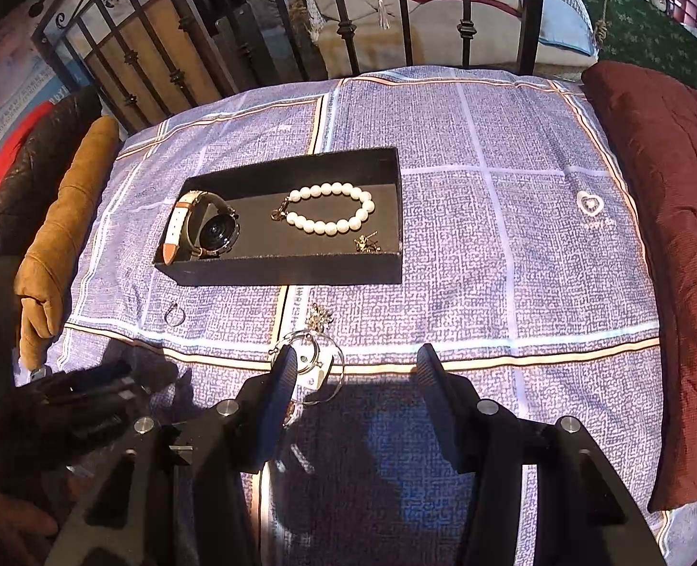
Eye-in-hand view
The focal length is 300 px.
Estimate the extra distance from the camera to the railing near (347, 27) compared with the cloth near (500, 252). No need to be exact. Answer: 20 centimetres.
how far away is the tray near (280, 271) from the camera in this shot
No need to be exact. Answer: 20 centimetres.
Which one is less deep in the scene, the spot at pixel (223, 381) or the spot at pixel (292, 462)? Answer: The spot at pixel (292, 462).
Distance of the spot at pixel (192, 276) from the lens? No need to be exact. Answer: 22 centimetres.
